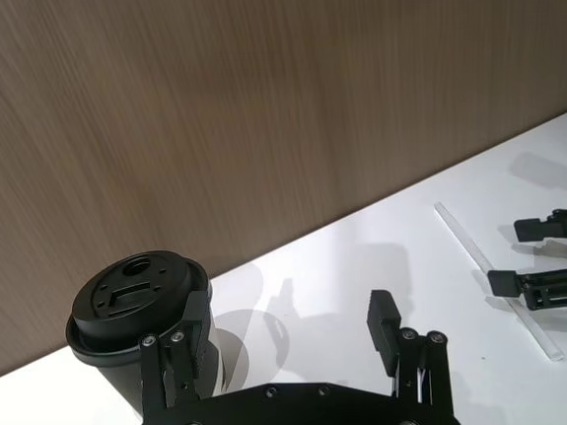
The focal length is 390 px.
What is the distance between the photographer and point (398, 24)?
1.337ft

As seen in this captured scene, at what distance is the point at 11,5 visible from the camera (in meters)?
0.261

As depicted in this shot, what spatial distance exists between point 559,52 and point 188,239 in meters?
0.555

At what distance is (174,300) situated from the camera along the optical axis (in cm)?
21.5

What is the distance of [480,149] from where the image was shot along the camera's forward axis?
0.538 m

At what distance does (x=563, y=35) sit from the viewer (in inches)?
20.99

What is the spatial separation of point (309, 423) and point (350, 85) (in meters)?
0.361

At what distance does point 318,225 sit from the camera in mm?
450

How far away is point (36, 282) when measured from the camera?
0.329 meters

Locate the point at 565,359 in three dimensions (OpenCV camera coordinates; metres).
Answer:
(0.174, 0.091, 0.238)

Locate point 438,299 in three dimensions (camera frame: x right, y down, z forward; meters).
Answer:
(0.117, 0.066, 0.294)

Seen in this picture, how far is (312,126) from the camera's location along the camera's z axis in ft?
1.318

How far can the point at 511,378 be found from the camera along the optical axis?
0.756 ft

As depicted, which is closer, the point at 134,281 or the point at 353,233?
the point at 134,281

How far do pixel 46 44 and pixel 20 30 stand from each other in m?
0.017

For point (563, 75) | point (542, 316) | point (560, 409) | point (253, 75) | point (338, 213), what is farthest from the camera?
point (563, 75)

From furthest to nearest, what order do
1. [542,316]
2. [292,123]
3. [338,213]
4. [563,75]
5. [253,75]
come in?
[563,75] → [338,213] → [292,123] → [253,75] → [542,316]

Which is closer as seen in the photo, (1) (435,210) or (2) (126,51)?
(2) (126,51)

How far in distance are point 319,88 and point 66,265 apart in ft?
0.952

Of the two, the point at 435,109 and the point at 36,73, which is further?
the point at 435,109

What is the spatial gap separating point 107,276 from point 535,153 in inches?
20.54

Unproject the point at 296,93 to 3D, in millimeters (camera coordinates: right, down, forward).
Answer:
(12, -116, 381)

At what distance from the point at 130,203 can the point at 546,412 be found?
332 millimetres
